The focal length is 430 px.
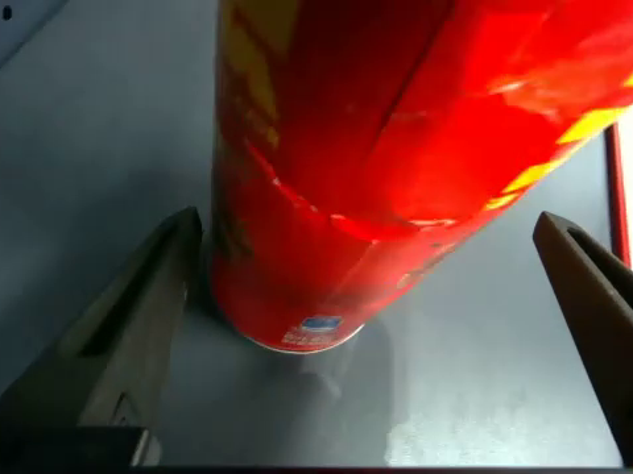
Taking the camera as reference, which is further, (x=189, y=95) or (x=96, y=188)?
(x=189, y=95)

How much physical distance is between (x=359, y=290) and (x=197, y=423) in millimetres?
79

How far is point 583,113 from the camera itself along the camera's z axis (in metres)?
0.054

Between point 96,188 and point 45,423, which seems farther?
point 96,188

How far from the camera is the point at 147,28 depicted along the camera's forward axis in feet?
0.682

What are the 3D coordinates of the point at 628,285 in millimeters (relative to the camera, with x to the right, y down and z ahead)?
(69, 11, 91)

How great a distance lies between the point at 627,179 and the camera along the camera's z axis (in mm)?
229

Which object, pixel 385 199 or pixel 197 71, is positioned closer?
pixel 385 199

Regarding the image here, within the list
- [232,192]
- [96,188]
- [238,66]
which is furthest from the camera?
[96,188]

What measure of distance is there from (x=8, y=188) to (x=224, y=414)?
0.111 m

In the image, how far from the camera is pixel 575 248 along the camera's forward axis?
0.102 metres

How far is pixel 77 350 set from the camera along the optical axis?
8.0 cm

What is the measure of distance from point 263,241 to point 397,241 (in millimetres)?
29

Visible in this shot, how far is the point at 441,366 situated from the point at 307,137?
125 mm

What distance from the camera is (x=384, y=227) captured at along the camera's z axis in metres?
0.071

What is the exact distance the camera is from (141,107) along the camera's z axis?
18.7cm

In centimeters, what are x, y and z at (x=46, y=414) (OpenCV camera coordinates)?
(-4.2, 2.8, 6.9)

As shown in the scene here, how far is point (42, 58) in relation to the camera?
18.7 cm

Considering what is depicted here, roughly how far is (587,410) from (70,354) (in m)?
0.177

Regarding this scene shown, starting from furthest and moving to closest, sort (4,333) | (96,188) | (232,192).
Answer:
(96,188) → (4,333) → (232,192)

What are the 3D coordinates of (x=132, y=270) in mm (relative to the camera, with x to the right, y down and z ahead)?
(-41, 8, 98)

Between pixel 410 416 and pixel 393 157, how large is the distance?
11.9 centimetres

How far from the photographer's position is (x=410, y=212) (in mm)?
67
